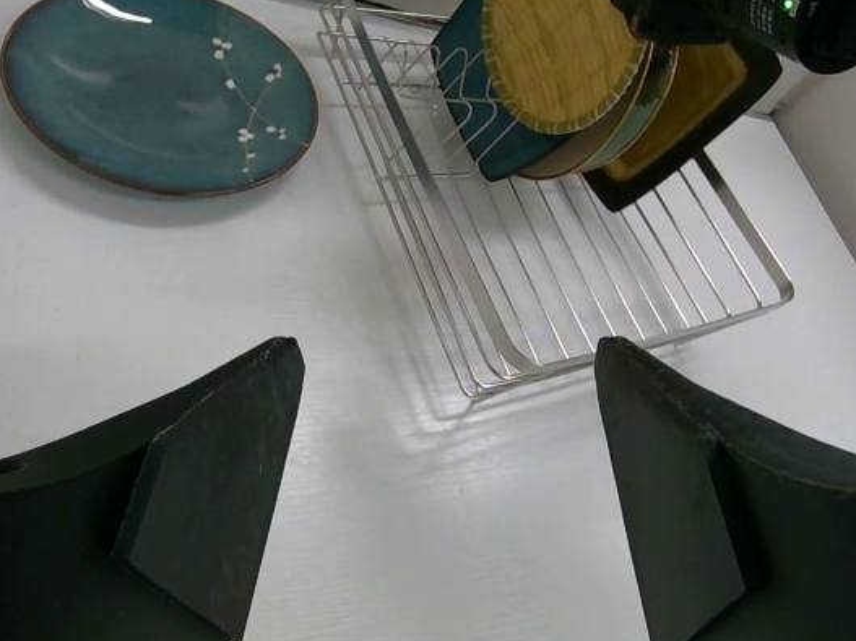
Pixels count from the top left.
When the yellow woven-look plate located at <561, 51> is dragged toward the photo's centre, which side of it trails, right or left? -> right
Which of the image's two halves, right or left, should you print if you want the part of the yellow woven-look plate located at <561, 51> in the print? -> right
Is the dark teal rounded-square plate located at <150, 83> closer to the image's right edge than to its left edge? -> no
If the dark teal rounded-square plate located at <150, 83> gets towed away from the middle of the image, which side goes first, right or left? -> left
